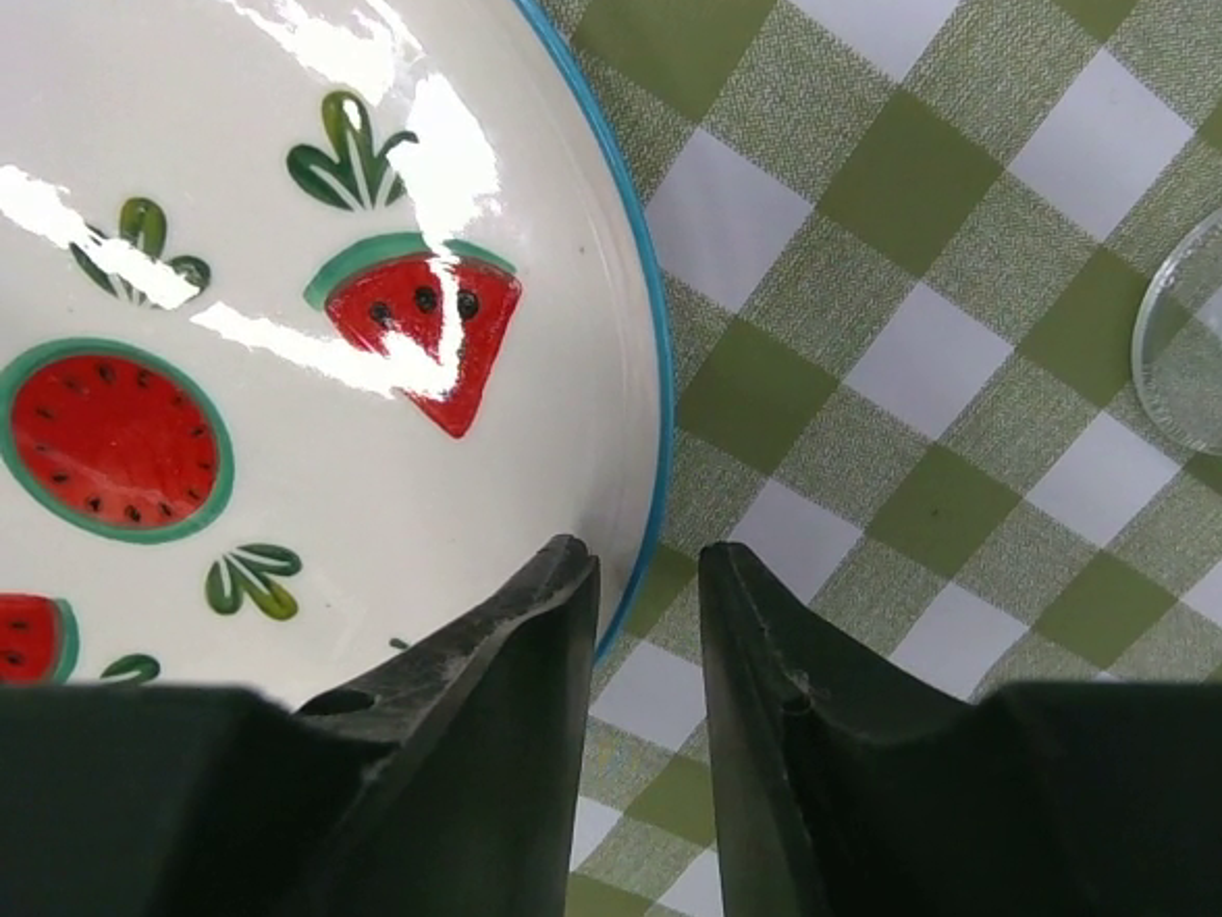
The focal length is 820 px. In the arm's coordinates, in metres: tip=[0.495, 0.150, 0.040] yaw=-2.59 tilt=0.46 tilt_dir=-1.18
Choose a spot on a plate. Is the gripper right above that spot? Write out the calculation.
Plate: pixel (335, 339)
Where the gripper would land: (642, 518)
Error right in the picture ≈ -0.054 m
Error up in the picture ≈ 0.037 m
Picture right, in the arm's axes = (cos(yaw), sin(yaw)) = (cos(-2.59), sin(-2.59)) = (-0.852, -0.524)
Picture up, in the arm's axes = (-sin(yaw), cos(yaw)) = (0.524, -0.852)
Move = error right × picture right + error up × picture up = -0.054 × (-0.852, -0.524) + 0.037 × (0.524, -0.852) = (0.065, -0.003) m
Target = tip + move = (0.495, 0.150) + (0.065, -0.003) = (0.560, 0.147) m
Length of the move = √(0.065² + (-0.003)²) = 0.065 m
Lined up (within 0.02 m)? 0.065 ≥ 0.02, so no
